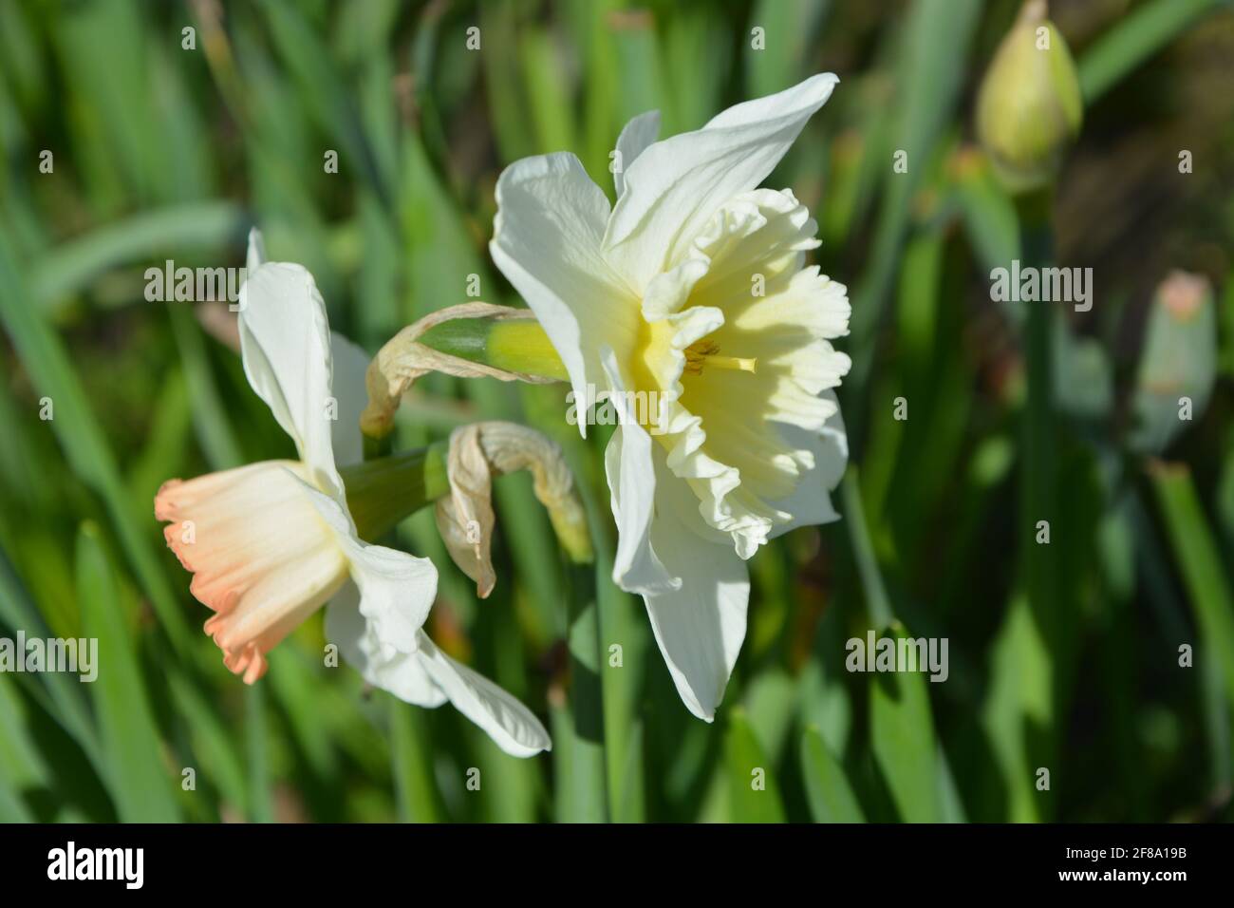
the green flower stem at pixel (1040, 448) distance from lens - 30.9 centimetres
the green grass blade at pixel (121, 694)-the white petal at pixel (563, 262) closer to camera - the white petal
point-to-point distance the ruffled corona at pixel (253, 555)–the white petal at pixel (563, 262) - 6.6 centimetres
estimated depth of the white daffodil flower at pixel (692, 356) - 24.5 centimetres
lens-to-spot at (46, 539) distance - 38.9 centimetres
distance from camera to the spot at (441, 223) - 34.0 centimetres
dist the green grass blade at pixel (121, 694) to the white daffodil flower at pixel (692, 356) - 11.8 centimetres
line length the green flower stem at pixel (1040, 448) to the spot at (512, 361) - 12.4 centimetres
